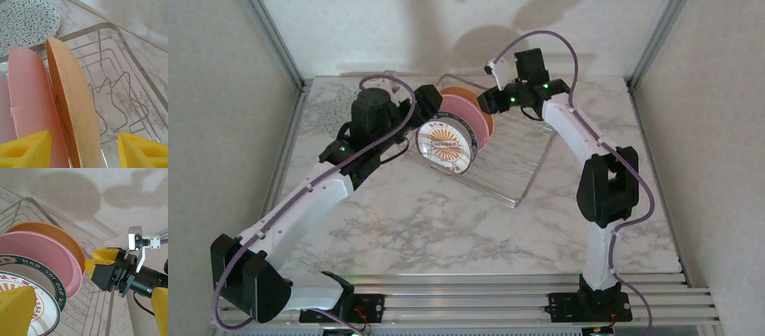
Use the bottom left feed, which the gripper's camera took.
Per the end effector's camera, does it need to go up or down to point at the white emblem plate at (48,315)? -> Down.
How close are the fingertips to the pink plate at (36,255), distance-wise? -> 21.4 centimeters.
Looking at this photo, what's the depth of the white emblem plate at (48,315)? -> 25.1 centimeters.
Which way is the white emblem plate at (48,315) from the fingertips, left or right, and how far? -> Left: 8.4 centimeters.
